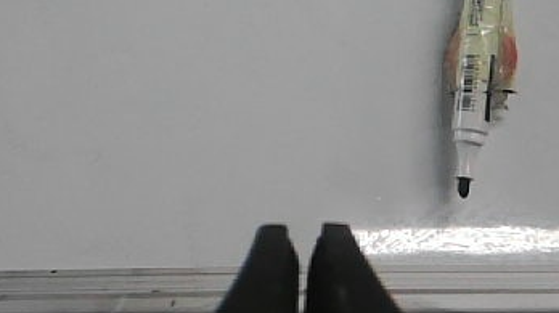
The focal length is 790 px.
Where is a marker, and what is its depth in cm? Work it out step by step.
Location: (484, 15)
Edges: (460, 35), (503, 40)
Span in pixels = sqrt((503 - 460)^2 + (40 - 35)^2) = 43 px
Actual span ≈ 1.8 cm
Distance = focal length * actual span / span in pixels = 790 * 1.8 / 43 = 33.1 cm
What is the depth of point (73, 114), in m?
0.34
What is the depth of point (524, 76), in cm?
34.7
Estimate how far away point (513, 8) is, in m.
0.35
